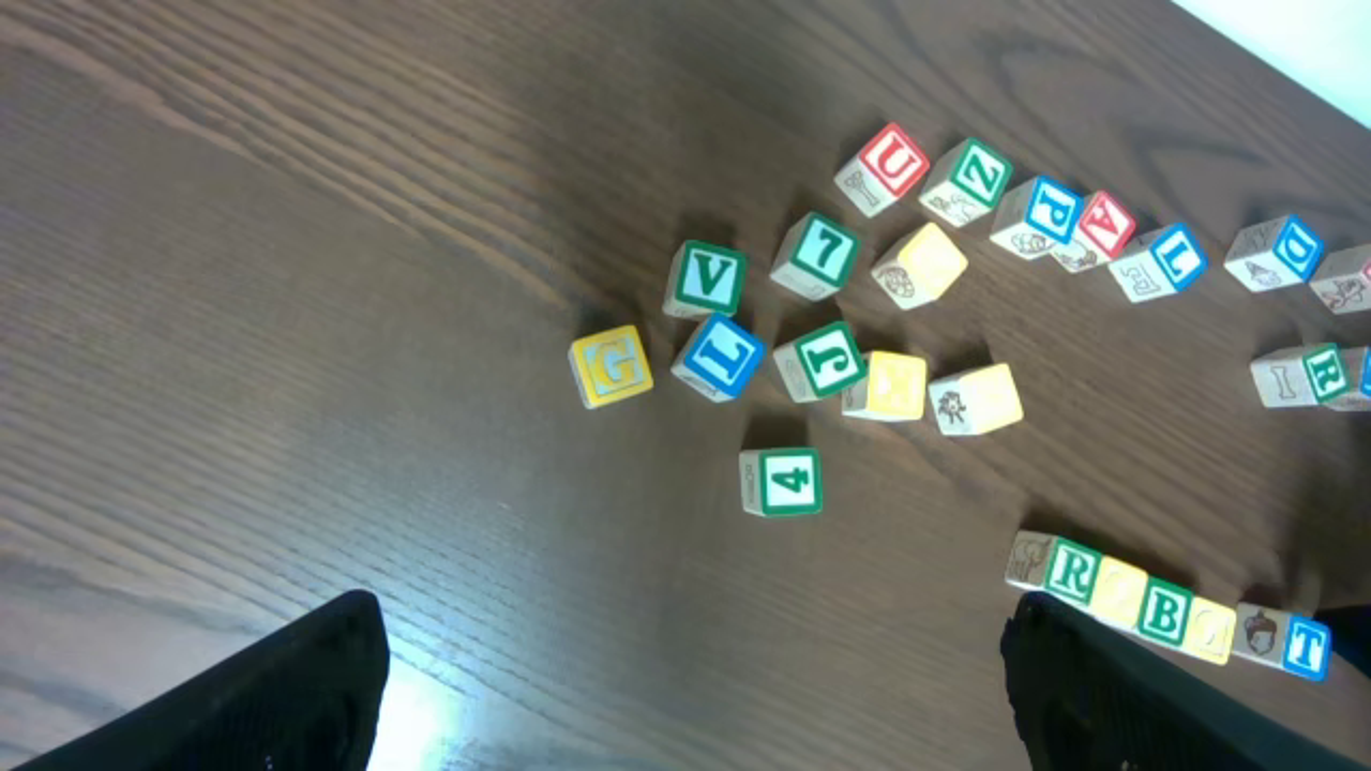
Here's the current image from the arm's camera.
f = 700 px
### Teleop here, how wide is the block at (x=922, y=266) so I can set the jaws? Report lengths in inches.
1.6 in

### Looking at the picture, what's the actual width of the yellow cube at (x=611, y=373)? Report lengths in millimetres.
33 mm

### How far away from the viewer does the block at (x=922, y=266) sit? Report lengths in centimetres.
34.9 cm

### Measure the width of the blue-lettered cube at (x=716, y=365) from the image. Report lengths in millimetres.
32 mm

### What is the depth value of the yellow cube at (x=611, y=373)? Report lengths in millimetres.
309 mm

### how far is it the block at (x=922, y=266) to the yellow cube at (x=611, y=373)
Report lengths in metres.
0.165 m

